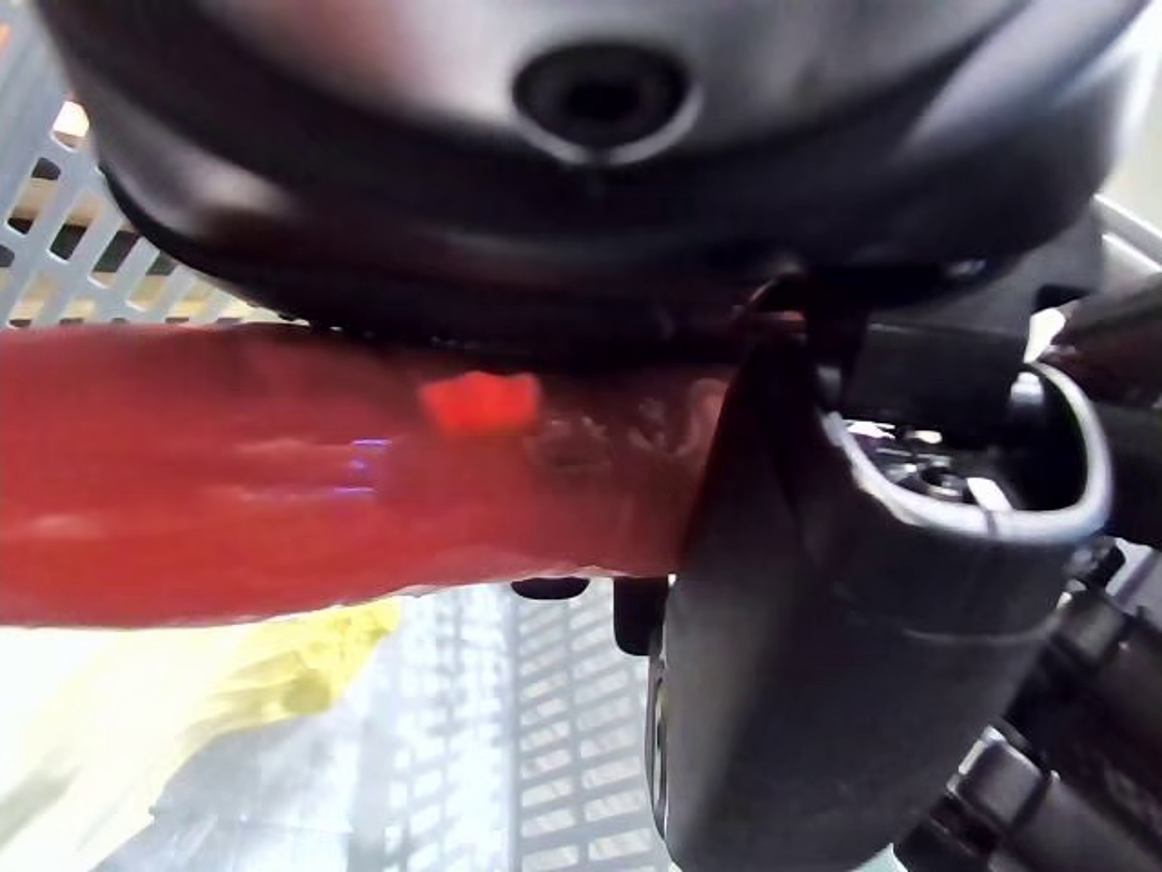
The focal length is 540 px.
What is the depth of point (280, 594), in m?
0.068
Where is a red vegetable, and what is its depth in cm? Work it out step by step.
Position in the image: (273, 469)
Opposite edges: (364, 349), (364, 598)
Apparent size = 598 - 349 = 249 px
True size ≈ 3.2 cm
Depth = focal length · true size / apparent size = 540 · 3.2 / 249 = 6.9 cm
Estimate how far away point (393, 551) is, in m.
0.069
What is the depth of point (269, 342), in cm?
6.6
